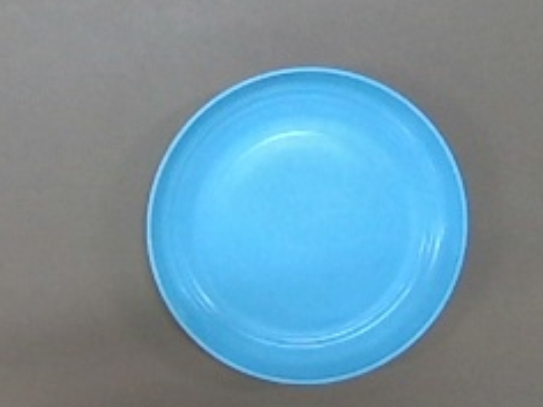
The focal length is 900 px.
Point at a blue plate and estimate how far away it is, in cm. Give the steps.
Position in the image: (309, 189)
Endpoints: (148, 226), (465, 226)
Apparent size = 465 - 148 = 317 px
Physical size ≈ 19.7 cm
Depth = focal length · physical size / apparent size = 900 · 19.7 / 317 = 55.9 cm
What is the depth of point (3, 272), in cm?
57.8
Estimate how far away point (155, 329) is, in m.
0.581
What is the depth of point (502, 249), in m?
0.573
